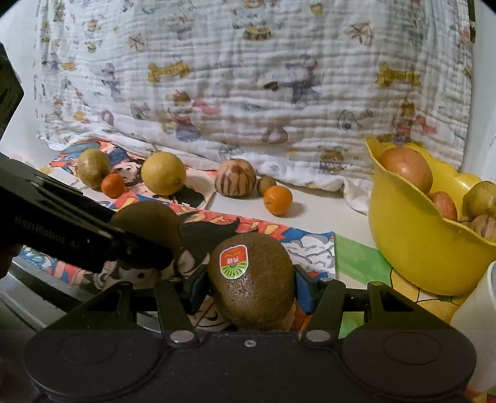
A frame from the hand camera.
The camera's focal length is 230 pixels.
For the striped tan melon at x=236, y=177, the width is 1.9 inches.
Relative to the camera, the red-green sticker sits at a depth of 4.8 inches.
